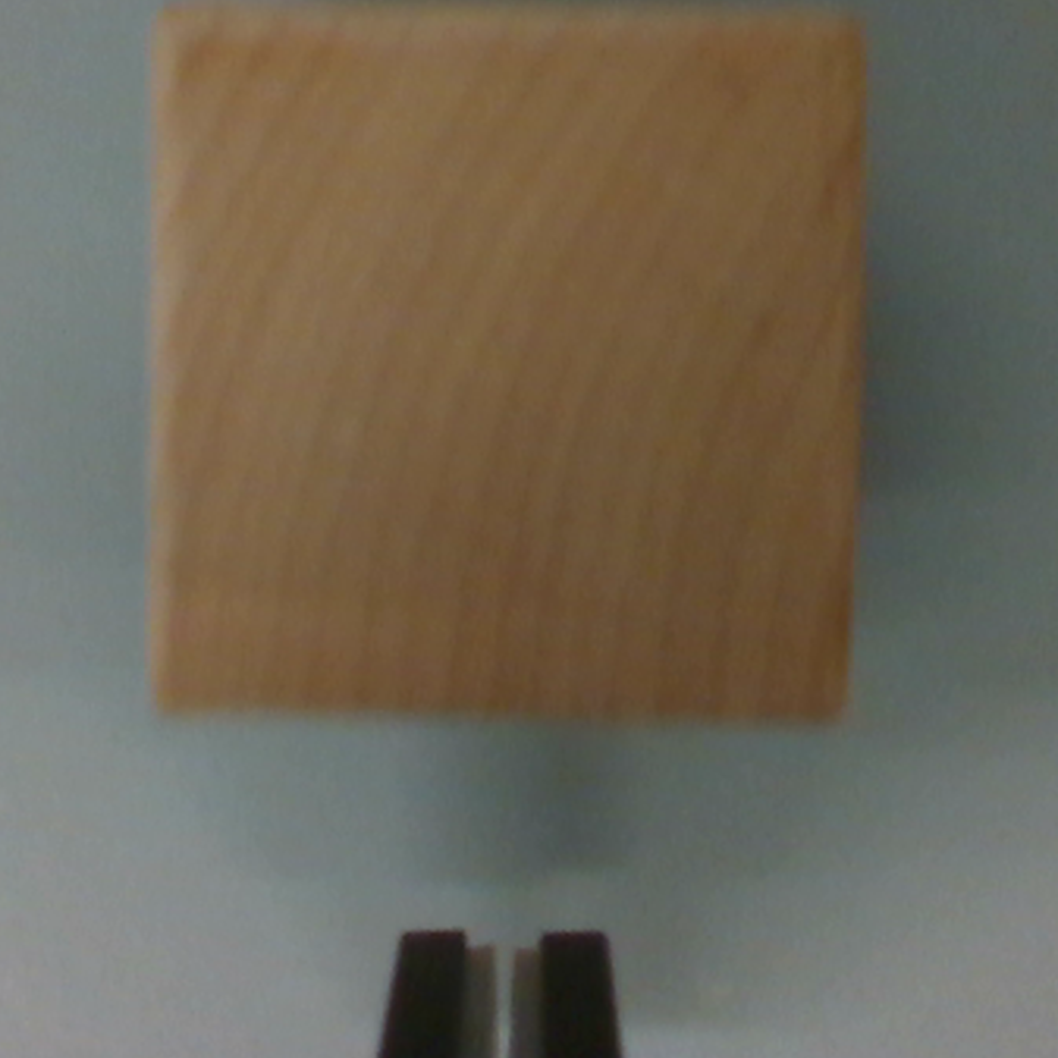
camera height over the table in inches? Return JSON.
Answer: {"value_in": 6.3}
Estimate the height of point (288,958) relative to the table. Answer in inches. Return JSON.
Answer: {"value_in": 0.0}
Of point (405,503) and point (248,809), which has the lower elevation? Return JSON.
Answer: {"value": "point (248,809)"}
